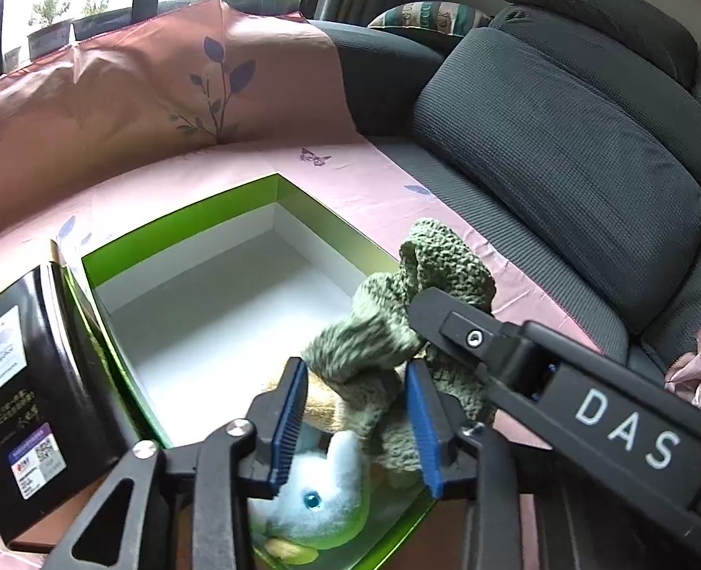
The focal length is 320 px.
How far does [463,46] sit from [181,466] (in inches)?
32.66

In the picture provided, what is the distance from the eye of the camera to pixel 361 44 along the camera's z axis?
527 mm

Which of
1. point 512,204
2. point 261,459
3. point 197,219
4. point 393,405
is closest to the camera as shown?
point 261,459

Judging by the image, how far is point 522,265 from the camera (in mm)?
441

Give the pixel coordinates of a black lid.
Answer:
(33, 415)

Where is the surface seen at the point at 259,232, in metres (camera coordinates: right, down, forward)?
(-0.095, -0.055, 0.326)

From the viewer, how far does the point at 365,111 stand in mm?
590

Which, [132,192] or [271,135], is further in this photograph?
[271,135]

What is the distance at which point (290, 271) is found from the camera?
0.307 metres

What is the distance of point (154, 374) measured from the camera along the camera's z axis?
0.682 feet

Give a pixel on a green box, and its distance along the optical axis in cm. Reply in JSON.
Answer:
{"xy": [275, 189], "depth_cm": 30.1}

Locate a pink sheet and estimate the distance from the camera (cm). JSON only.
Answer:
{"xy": [359, 173], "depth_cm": 48.1}

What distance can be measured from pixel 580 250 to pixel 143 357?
62.8 cm

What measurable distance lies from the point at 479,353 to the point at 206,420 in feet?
0.636

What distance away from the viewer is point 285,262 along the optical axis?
0.313 metres

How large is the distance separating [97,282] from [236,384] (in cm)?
14.0

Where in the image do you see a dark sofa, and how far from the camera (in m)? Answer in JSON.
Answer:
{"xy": [570, 152], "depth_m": 0.447}

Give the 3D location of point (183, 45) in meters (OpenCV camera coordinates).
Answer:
(-0.258, -0.364, 0.342)

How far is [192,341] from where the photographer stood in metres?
0.235

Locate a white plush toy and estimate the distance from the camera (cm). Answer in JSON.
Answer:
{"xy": [323, 500], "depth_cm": 12.9}

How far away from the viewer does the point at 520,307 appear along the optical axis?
367 mm

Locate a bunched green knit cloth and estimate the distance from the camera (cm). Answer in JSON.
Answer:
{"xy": [386, 331], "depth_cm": 12.7}

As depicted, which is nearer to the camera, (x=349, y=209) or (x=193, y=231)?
(x=193, y=231)
